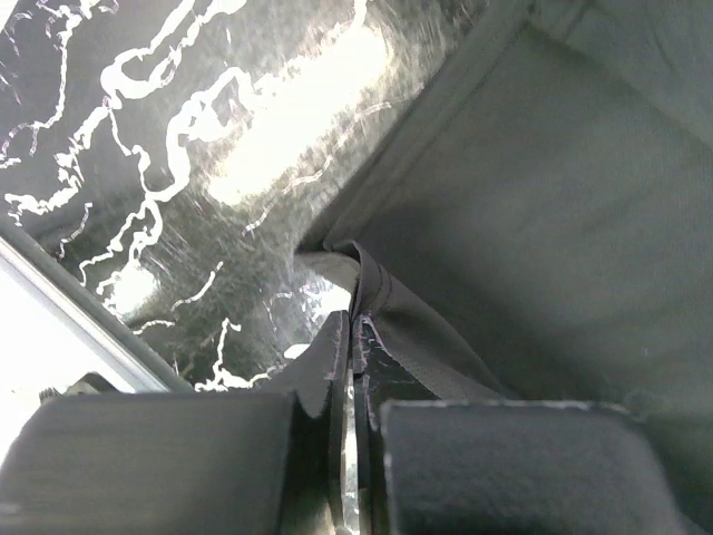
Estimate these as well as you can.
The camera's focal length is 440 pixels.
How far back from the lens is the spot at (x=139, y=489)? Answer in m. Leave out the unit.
0.029

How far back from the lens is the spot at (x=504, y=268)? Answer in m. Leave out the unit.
0.226

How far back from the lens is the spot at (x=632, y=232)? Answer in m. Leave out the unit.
0.208

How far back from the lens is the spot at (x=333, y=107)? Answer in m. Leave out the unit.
0.207

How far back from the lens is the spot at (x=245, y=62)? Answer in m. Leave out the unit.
0.205

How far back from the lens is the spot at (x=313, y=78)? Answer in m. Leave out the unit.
0.203

